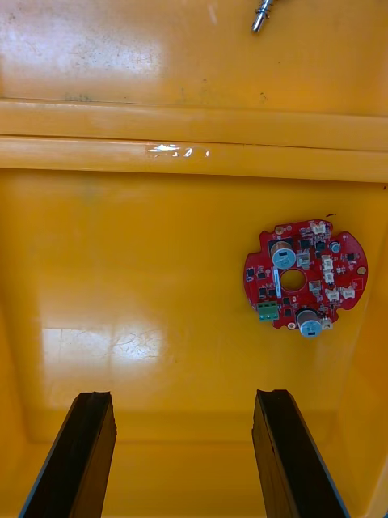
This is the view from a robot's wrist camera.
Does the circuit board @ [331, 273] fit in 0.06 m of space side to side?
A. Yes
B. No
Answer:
B
